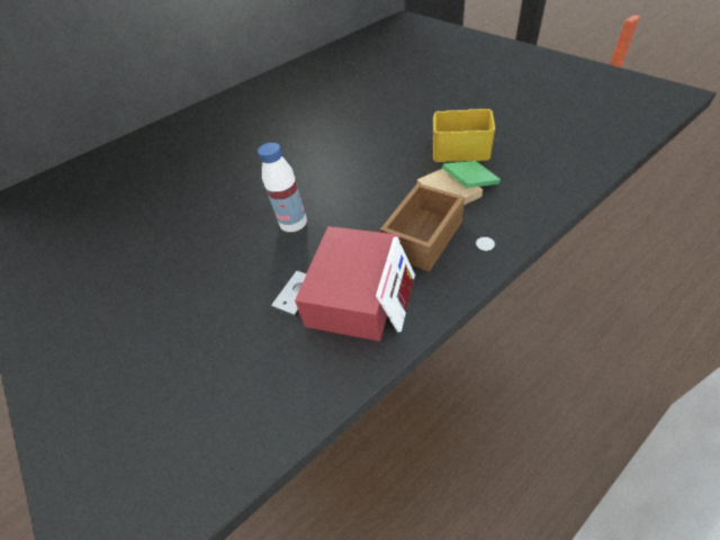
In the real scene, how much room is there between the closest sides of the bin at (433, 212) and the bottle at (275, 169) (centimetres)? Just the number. 14.3
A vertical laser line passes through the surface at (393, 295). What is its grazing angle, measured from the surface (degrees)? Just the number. 17
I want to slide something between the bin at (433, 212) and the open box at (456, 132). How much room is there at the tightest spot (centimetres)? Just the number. 12.5
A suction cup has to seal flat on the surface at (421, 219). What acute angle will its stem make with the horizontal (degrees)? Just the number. 89
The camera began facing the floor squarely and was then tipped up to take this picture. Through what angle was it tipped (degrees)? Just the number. 40
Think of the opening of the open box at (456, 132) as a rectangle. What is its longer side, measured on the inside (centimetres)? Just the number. 9.3
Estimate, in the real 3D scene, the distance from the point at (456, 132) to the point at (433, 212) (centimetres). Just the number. 15.2
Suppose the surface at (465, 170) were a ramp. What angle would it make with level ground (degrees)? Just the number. 19
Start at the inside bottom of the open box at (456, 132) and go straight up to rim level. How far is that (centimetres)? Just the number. 5.5
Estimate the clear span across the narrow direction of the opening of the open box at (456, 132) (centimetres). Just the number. 6.4
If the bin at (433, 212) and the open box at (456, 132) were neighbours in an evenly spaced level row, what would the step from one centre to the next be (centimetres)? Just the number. 22.9
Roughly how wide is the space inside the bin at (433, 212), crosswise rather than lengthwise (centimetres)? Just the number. 6.1
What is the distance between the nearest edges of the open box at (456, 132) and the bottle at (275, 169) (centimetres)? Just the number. 25.1
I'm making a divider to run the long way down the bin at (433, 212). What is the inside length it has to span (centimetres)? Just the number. 9.6
